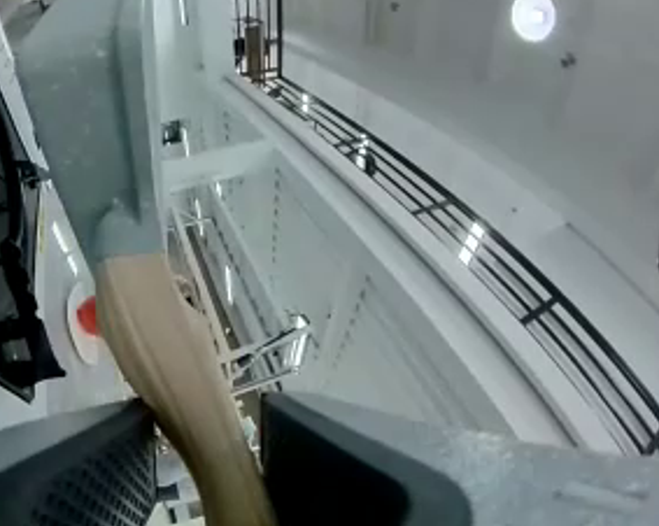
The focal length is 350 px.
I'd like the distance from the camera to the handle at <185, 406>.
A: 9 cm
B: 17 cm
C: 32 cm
A
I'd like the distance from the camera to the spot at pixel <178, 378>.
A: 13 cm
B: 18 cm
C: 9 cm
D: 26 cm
C
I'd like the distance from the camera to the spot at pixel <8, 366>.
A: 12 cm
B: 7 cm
A
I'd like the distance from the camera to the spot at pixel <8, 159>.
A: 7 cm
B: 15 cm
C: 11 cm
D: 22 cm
B
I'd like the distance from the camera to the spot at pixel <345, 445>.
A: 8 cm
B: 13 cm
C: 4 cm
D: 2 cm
A
